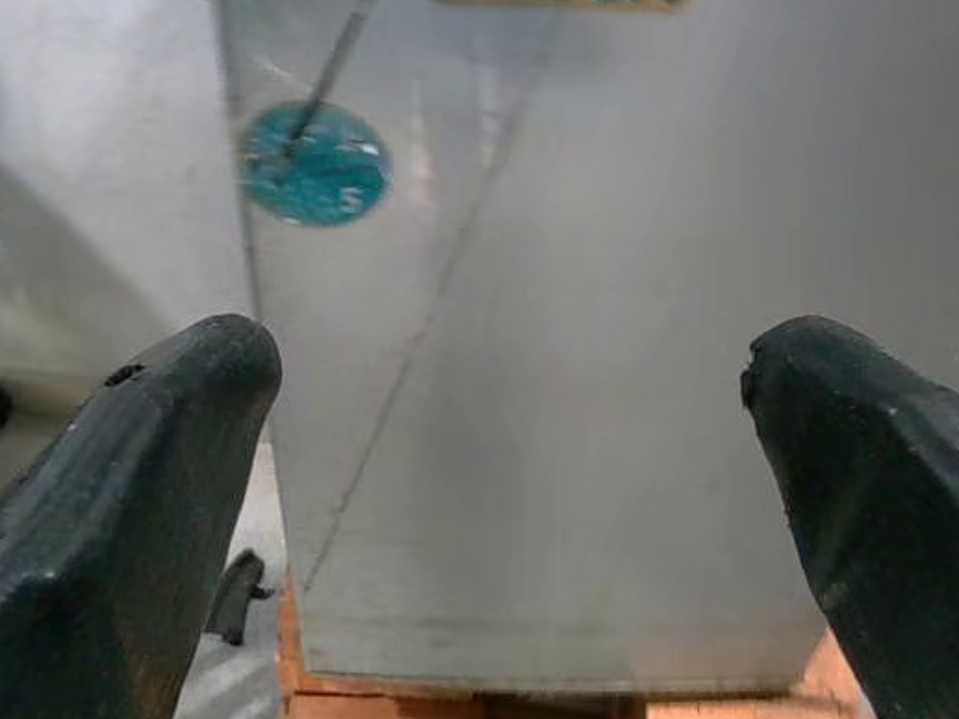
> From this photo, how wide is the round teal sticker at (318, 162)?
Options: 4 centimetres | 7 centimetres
7 centimetres
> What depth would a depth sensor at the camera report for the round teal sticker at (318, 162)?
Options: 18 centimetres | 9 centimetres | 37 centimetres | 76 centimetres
37 centimetres
